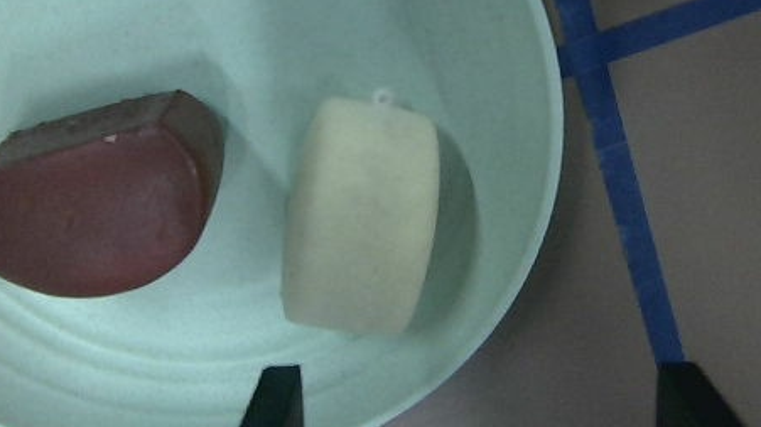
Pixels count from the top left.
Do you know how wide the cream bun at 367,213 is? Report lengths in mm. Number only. 39
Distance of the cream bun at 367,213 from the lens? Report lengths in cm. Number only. 20.9
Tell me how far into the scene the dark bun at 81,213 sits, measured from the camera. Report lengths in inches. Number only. 7.3
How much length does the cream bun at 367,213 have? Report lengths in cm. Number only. 6.5
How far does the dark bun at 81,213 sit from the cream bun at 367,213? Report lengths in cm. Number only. 7.0
